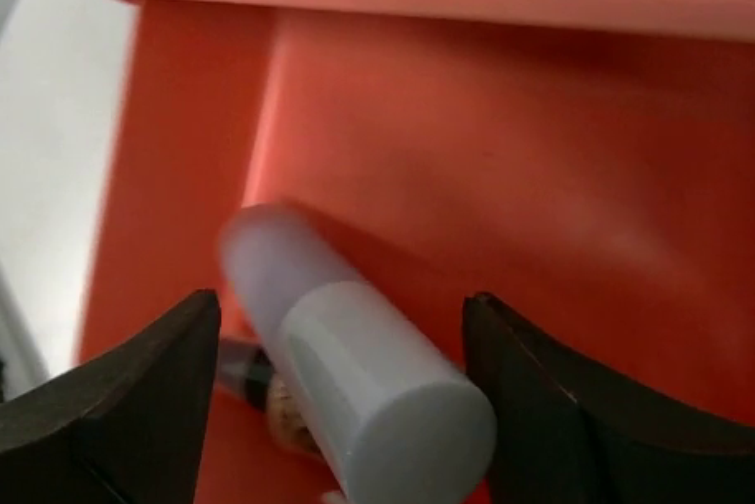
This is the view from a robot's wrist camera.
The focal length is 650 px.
Question: How far is the short white cylindrical tube located at <357, 384> from the end of the gripper fingers?
Answer: around 42 millimeters

